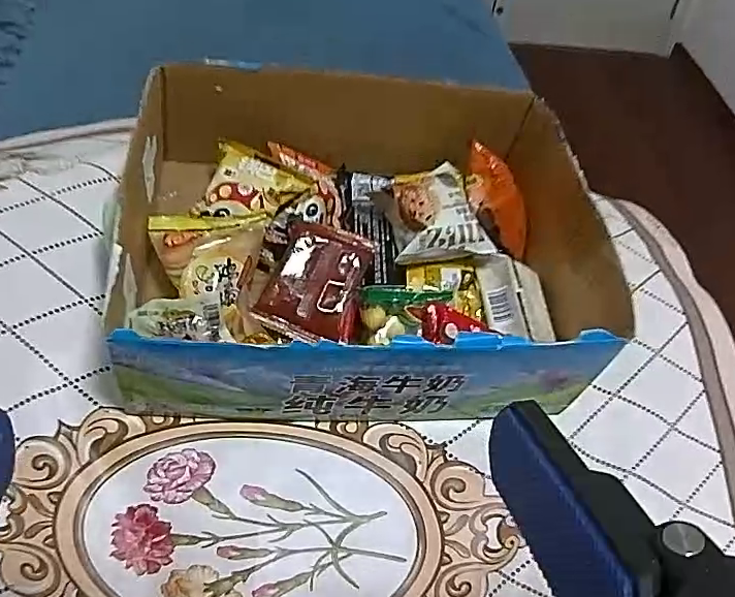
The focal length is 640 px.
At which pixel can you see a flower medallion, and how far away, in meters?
(255, 537), 0.391 meters

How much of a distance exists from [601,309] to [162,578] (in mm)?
353

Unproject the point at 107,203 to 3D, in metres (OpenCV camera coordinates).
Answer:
(-0.214, -0.076, 0.485)

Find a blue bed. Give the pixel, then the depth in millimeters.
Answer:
[245, 10], 1311 millimeters

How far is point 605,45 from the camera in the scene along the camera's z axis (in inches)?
86.33

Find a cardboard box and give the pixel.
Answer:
[585, 217]

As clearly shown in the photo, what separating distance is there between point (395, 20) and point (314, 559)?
1278 mm

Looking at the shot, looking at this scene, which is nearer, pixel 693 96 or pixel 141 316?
pixel 141 316

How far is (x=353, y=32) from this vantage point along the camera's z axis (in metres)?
1.325

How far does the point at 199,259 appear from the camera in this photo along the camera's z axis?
433 mm

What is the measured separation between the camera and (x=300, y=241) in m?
0.459

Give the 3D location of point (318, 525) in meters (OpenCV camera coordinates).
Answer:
(-0.027, 0.152, 0.403)

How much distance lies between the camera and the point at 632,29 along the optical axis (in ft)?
7.035

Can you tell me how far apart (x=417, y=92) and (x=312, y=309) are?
0.681ft

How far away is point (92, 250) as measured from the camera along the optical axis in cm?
45.6

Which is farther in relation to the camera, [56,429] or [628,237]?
[628,237]

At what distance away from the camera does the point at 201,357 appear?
0.342 meters

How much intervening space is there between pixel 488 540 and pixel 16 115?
3.610 ft

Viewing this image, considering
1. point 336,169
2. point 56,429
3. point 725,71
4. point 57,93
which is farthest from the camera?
point 725,71

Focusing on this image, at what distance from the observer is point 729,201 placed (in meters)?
1.846
